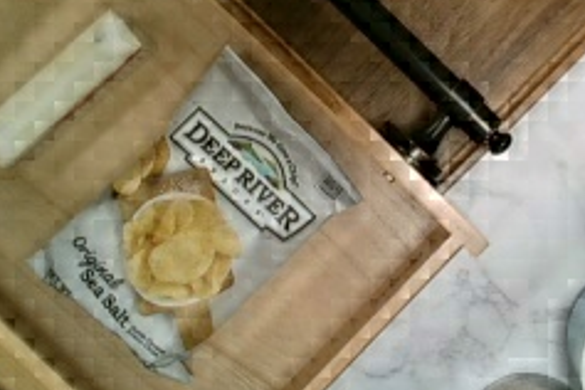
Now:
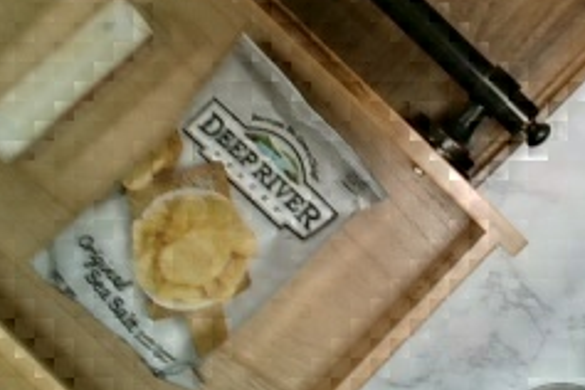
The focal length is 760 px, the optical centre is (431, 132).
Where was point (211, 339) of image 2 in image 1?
[198, 334]
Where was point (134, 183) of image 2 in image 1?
[124, 188]
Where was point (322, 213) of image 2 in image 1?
[300, 216]
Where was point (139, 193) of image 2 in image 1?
[129, 197]
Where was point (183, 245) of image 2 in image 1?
[171, 246]
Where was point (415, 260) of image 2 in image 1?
[389, 259]
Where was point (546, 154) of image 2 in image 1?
[511, 159]
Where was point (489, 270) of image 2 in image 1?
[459, 268]
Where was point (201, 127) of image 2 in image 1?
[187, 134]
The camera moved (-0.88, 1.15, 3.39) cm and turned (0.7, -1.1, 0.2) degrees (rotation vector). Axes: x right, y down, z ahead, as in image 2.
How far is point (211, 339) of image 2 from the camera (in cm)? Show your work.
In image 1: (198, 334)
Lens distortion: small
Without the rotation = (198, 334) rotated by (-0.7, 1.1, -0.2) degrees = (214, 344)
Shift in y = 344 - 339 = 5 px, too small to triangulate
Estimated depth ≈ 44.3 cm
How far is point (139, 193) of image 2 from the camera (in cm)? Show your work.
In image 1: (129, 197)
Lens distortion: small
Without the rotation = (129, 197) rotated by (-0.7, 1.1, -0.2) degrees = (146, 207)
Shift in y = 207 - 193 = 14 px
Pixels from centre = 207 - 132 = 75 px
Depth = (focal length * move down - pixels from centre * move ahead) / shift = (760 * 1.15 - 75 * 3.39) / 14 = (874 - 254.25) / 14 = 619.75 / 14 = 44.3 cm
